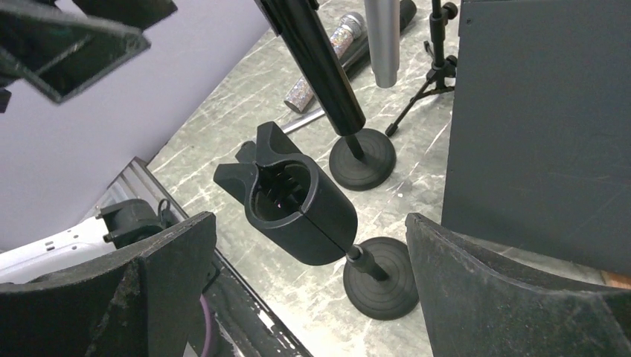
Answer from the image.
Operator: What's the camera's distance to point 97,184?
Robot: around 714 mm
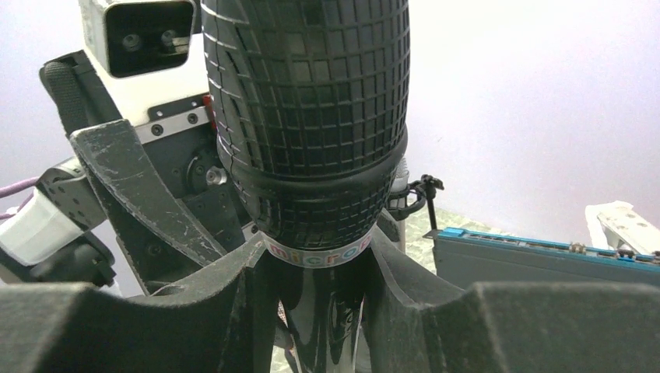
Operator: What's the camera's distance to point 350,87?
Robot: around 66 mm
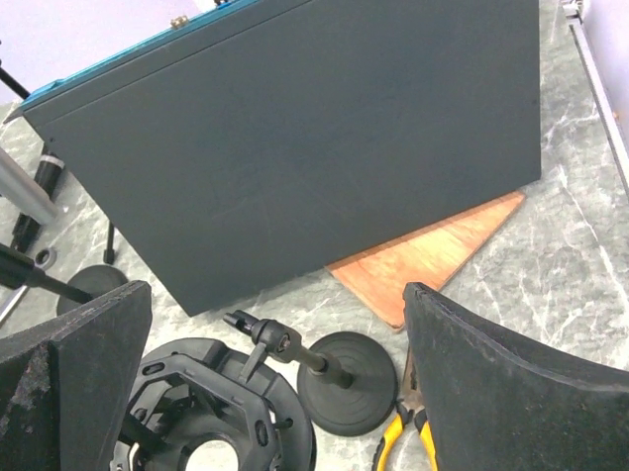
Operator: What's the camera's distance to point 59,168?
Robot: around 699 mm
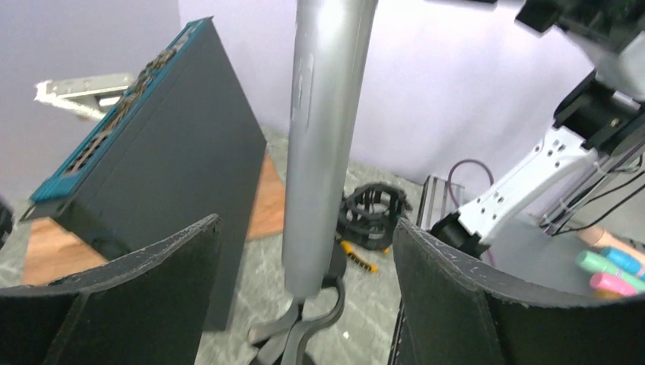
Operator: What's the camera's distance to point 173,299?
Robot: around 99 mm
